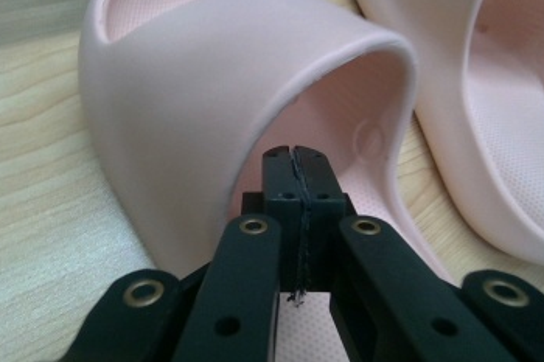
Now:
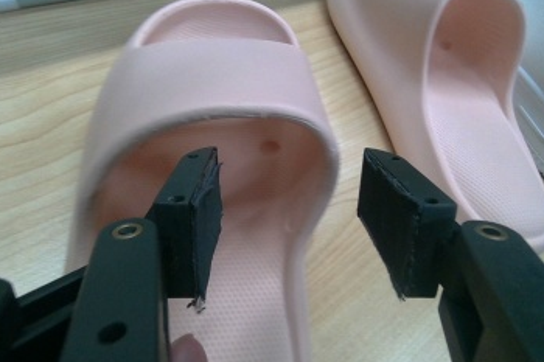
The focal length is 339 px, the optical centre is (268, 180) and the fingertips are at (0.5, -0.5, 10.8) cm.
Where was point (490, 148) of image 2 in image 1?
[538, 141]
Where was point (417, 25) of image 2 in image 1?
out of view
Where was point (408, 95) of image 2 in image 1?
[445, 81]
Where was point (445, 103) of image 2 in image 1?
[485, 90]
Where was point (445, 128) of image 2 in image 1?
[486, 117]
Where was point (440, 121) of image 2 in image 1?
[481, 110]
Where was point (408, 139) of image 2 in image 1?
[444, 129]
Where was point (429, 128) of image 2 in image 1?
[470, 116]
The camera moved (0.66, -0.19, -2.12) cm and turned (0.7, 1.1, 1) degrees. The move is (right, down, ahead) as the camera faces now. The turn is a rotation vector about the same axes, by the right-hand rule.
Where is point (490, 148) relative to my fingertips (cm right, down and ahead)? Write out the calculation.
Same point in image 1: (538, 141)
Lens distortion: small
Corrected for the turn = (538, 141) rotated by (-0.7, -1.1, -1) degrees = (526, 141)
Disparity in x = 526 − 490 = 36 px
Pixels from centre = 526 − 268 = 258 px
Depth = (focal length × move right − pixels from centre × move ahead) / disparity = (339 × 0.66 − 258 × (-2.12)) / 36 = (223.74 − (-546.96)) / 36 = 770.7 / 36 = 21.4 cm
Right of the camera = (x − centre x) × depth / focal length = (490 − 268) × 21.4 / 339 = 14.0 cm
Down from the camera = (y − centre y) × depth / focal length = (148 − 180) × 21.4 / 339 = -2.0 cm
Offset = (right, down, depth) − fingertips = (14.0, -2.0, 21.4) − (0.5, -0.5, 10.8) = (13.5, -1.5, 10.6) cm
Is that point where the fingertips would close? no
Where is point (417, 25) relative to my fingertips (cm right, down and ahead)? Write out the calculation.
Same point in image 1: out of view, so can't triangulate
Depth by eye ≈ 20.0 cm
Right of the camera = (x − centre x) × depth / focal length = (417 − 268) × 20.0 / 339 = 8.8 cm
Down from the camera = (y − centre y) × depth / focal length = (25 − 180) × 20.0 / 339 = -9.1 cm
Offset = (right, down, depth) − fingertips = (8.8, -9.1, 20.0) − (0.5, -0.5, 10.8) = (8.3, -8.6, 9.2) cm
Is that point where the fingertips would close? no
